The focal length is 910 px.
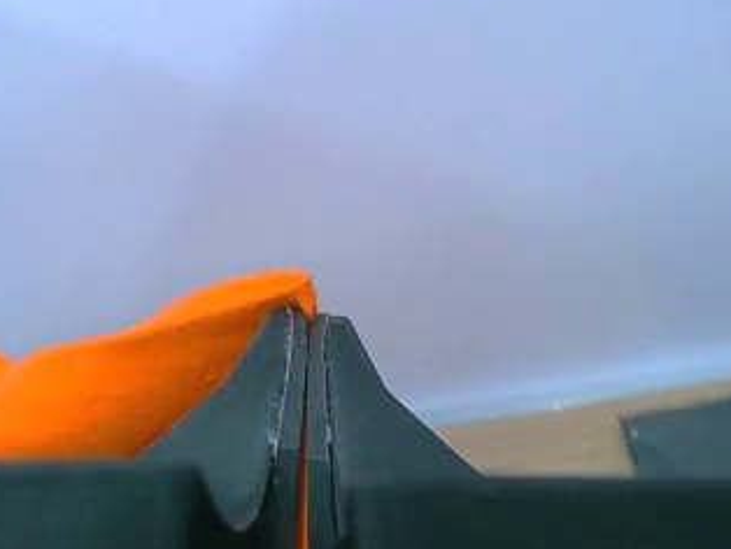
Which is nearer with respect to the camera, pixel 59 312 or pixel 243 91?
pixel 243 91

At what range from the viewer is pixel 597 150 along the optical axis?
2.559 ft

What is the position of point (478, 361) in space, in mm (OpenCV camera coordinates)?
(113, 87, 932)

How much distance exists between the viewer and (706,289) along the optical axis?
856 mm

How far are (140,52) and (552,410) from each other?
0.505m

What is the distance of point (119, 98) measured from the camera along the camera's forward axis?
79.1cm

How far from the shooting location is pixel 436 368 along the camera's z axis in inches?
37.14

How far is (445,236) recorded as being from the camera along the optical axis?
846 mm

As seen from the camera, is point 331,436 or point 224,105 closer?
point 331,436

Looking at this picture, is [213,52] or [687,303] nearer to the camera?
[213,52]

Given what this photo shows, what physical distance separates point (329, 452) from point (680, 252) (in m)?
0.801

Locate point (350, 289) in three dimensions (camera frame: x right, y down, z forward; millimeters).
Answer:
(-15, 14, 892)

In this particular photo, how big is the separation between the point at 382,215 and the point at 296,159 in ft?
0.312

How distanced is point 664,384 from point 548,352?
0.367 ft

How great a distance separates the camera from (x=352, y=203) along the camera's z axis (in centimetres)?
83.4

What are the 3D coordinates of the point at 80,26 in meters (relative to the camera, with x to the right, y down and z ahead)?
(-0.242, -0.210, 0.752)

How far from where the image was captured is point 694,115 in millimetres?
753

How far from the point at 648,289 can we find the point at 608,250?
0.060m

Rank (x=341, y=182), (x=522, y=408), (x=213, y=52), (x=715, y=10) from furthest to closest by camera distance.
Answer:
(x=522, y=408) → (x=341, y=182) → (x=213, y=52) → (x=715, y=10)

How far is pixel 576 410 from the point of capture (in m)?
0.873

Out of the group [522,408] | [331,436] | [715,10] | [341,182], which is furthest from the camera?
[522,408]

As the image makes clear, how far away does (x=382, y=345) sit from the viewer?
0.931m

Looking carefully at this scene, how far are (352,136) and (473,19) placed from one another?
5.78 inches
